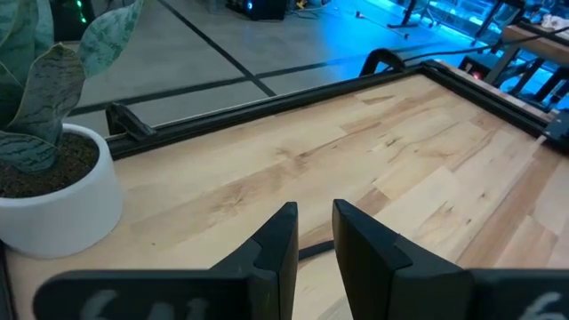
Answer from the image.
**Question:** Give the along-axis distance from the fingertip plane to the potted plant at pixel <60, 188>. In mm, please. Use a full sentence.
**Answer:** Along the gripper's pointing direction, the potted plant at pixel <60, 188> lies ahead of the fingertips by 101 millimeters.

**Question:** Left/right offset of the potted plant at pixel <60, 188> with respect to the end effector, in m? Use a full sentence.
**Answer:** The left/right displacement of the potted plant at pixel <60, 188> relative to the tool tip is 0.184 meters to the left.

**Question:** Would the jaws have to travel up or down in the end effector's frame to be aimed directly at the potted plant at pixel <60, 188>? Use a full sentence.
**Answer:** To aim directly at the potted plant at pixel <60, 188>, the end effector must shift, in its own frame, down.

